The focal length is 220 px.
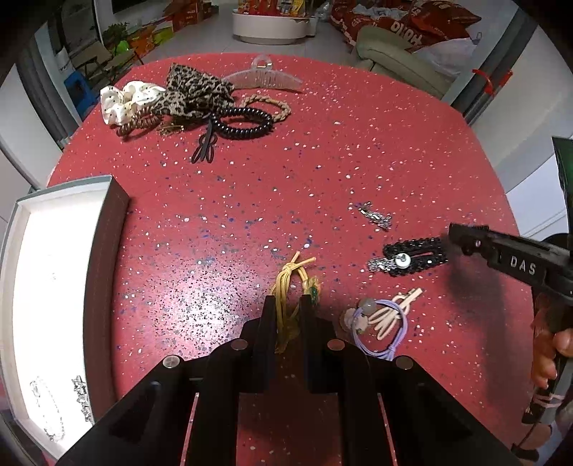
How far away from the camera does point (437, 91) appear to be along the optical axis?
66.1 centimetres

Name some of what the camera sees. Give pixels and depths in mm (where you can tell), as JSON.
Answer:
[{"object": "sparkly black barrette", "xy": [415, 256], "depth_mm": 179}, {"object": "yellow hair tie", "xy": [291, 287]}, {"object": "red table", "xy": [287, 161], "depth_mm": 197}]

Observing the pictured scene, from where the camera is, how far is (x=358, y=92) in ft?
0.90

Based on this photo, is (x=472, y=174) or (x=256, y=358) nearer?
(x=256, y=358)

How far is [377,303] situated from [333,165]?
5.27 inches

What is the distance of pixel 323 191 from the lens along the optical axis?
0.19 m

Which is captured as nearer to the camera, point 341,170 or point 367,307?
point 367,307

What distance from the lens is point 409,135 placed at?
25.3 cm

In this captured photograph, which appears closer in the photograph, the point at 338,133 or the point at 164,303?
the point at 164,303

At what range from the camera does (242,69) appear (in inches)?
10.45

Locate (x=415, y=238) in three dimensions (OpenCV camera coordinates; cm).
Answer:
(12.3, -0.7, 18.9)

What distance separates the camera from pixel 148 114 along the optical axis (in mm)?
192

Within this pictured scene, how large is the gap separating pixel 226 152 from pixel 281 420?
231 mm

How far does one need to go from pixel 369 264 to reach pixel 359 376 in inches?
4.79

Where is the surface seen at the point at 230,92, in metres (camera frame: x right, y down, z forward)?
(-0.068, -0.175, 0.204)

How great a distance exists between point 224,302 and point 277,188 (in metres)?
0.10

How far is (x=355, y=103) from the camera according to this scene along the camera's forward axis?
10.17 inches

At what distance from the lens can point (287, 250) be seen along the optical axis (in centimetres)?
16.6
